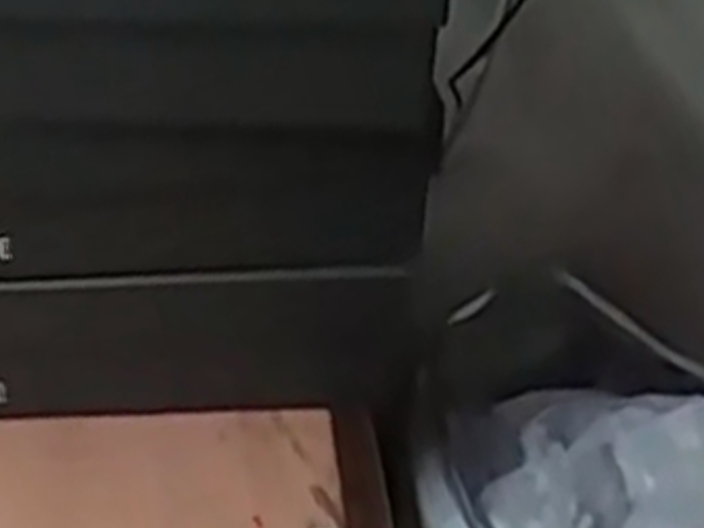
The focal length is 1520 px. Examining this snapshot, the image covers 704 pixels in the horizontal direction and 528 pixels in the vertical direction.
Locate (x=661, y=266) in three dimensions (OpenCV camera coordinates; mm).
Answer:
(224, 1, 1152)

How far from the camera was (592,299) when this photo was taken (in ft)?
3.547

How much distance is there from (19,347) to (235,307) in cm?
11.3

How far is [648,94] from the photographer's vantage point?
106.6cm

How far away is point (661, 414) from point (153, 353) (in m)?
0.307

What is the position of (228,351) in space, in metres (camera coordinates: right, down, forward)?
(-0.064, 0.045, 0.790)

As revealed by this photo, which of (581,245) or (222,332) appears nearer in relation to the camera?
(222,332)

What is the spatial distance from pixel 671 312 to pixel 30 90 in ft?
2.110

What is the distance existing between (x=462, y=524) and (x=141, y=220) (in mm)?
296

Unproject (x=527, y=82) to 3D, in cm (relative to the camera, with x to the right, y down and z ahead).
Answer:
(10.9, -11.5, 97.4)

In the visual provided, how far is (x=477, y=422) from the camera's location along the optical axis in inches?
41.91

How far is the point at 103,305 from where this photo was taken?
30.10 inches

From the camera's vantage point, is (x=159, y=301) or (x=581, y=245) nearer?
(x=159, y=301)

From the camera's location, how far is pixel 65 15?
25.33 inches

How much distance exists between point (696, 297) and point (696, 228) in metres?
0.057

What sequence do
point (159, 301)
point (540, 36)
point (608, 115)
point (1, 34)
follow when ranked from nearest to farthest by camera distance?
point (1, 34) < point (159, 301) < point (540, 36) < point (608, 115)

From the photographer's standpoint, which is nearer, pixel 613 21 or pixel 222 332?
pixel 222 332

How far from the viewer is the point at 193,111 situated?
69.1 centimetres

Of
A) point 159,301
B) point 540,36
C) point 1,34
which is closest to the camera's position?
point 1,34

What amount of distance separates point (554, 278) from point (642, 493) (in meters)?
0.233

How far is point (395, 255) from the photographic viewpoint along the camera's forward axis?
2.558ft

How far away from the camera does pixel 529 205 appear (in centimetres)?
105.0

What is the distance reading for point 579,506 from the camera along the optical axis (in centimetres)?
88.5
